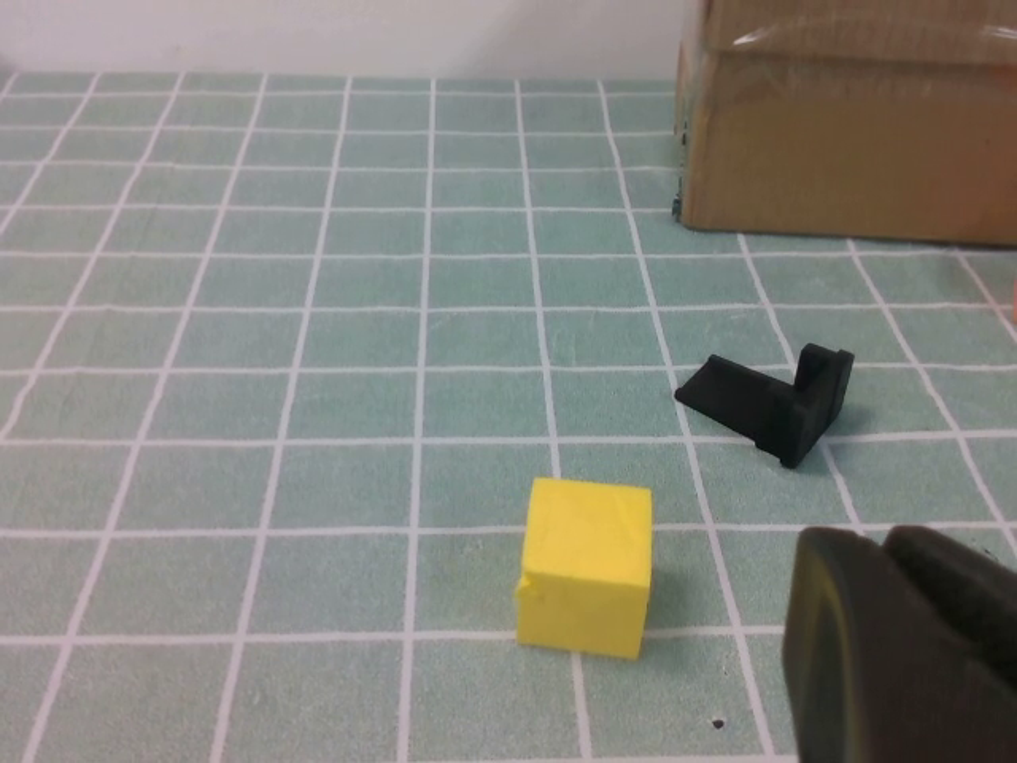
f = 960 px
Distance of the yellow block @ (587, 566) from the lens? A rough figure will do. 255 mm
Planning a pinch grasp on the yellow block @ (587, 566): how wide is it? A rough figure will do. 35 mm
